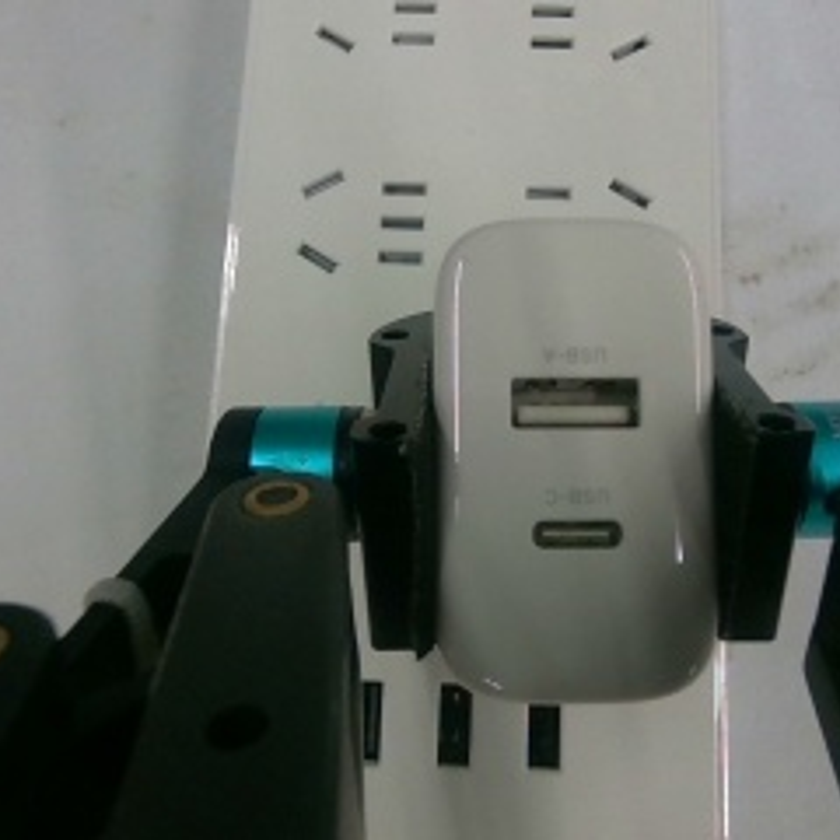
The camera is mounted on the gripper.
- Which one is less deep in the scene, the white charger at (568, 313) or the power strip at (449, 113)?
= white charger
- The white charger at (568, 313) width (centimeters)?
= 3.2
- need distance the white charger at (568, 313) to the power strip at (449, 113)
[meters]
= 0.063
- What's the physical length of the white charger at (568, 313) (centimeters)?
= 5.7
